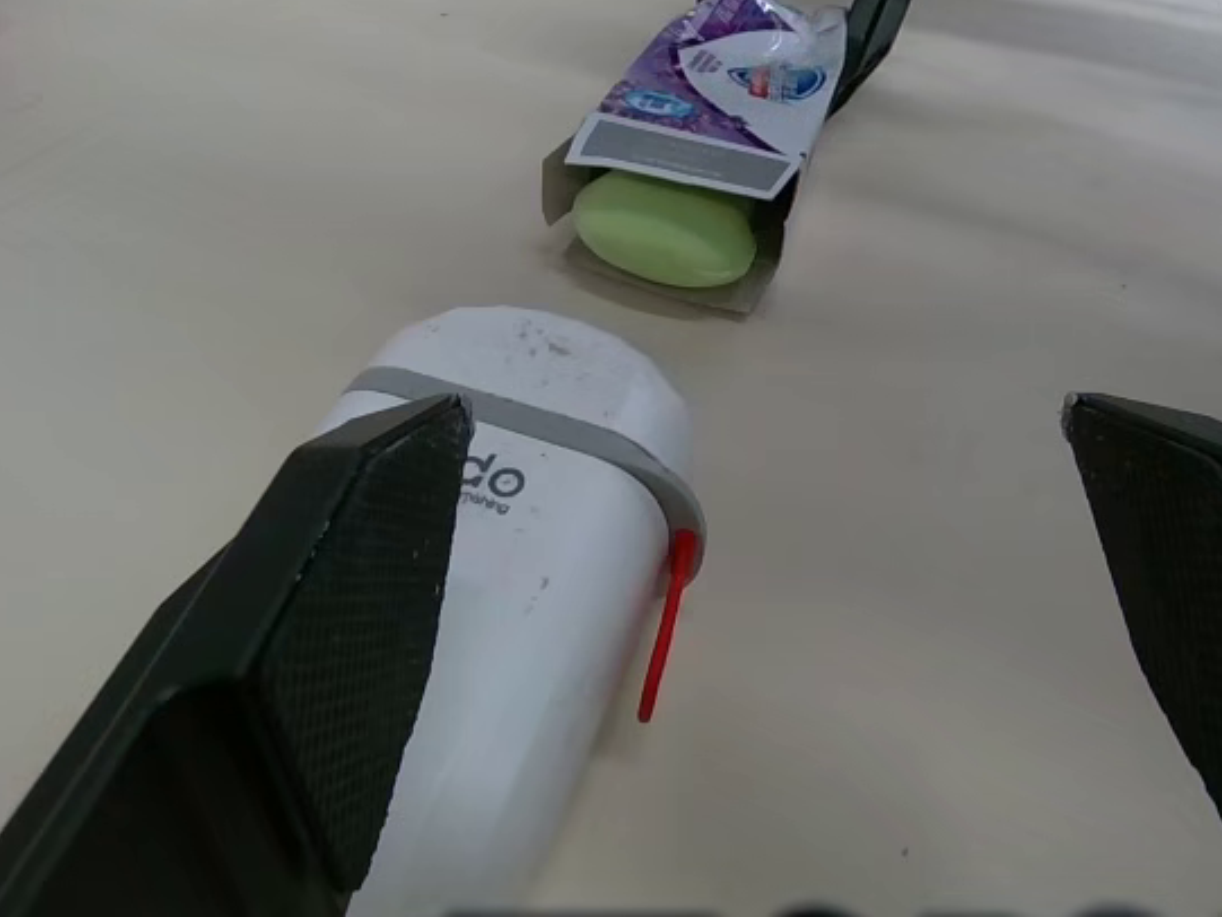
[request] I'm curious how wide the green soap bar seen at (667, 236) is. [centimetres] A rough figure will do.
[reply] 3 centimetres.
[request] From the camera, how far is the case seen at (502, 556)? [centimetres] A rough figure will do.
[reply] 13 centimetres.
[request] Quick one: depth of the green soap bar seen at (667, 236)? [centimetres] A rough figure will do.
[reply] 24 centimetres.
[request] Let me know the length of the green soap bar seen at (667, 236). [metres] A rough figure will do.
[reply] 0.05 metres.
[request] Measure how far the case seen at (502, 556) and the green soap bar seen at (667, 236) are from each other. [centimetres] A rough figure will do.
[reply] 13 centimetres.
